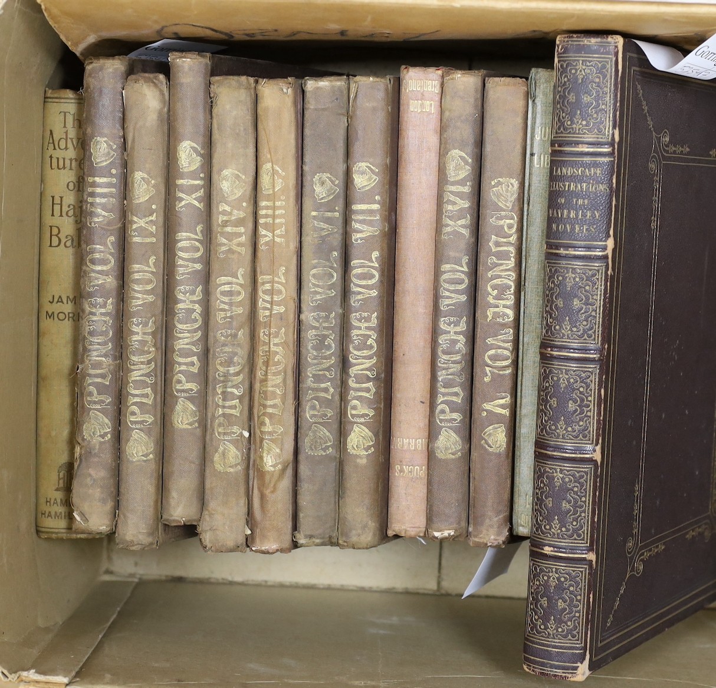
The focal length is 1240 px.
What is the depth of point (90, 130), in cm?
73.1
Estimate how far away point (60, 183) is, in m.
0.768
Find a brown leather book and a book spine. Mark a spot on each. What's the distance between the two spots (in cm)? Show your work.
Brown leather book: at (100, 297), depth ≈ 73.8 cm
Book spine: at (574, 356), depth ≈ 68.2 cm
Offset across the image ≈ 27.3 cm
Depth offset = 73.8 - 68.2 = 5.6 cm
Straight-line distance = √(offset across the image² + depth offset²) = √(27.3² + 5.6²) = 27.9 cm
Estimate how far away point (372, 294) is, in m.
0.716
